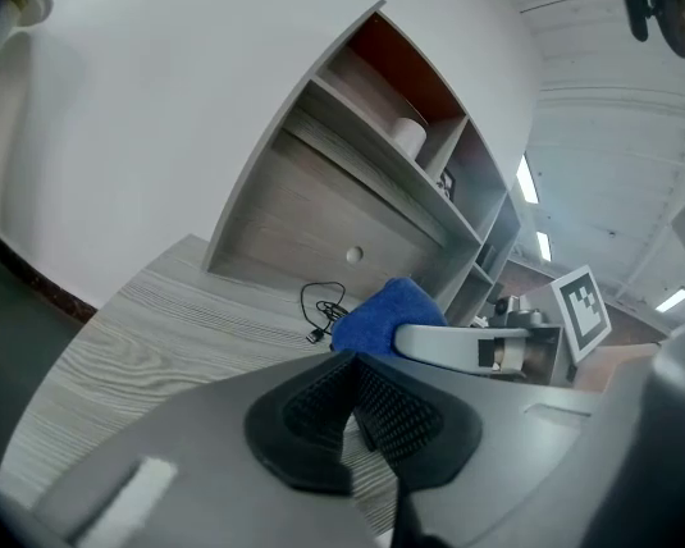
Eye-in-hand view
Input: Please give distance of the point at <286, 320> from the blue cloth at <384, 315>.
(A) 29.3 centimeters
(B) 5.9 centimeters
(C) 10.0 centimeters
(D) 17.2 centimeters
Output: D
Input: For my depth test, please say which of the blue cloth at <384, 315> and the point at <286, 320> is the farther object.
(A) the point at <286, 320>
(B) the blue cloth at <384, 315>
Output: A
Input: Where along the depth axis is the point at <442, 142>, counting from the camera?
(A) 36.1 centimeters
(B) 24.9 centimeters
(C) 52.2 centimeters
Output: A
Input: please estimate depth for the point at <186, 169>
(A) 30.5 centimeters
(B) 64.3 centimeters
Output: A
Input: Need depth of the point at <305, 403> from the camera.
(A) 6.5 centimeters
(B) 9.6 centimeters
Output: A
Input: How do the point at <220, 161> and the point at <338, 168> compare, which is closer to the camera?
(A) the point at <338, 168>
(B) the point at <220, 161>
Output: B
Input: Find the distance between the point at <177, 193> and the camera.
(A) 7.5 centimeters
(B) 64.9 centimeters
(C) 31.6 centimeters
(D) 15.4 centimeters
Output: C
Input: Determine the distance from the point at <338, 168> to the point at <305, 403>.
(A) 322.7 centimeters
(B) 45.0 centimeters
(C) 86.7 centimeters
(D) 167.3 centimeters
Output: B
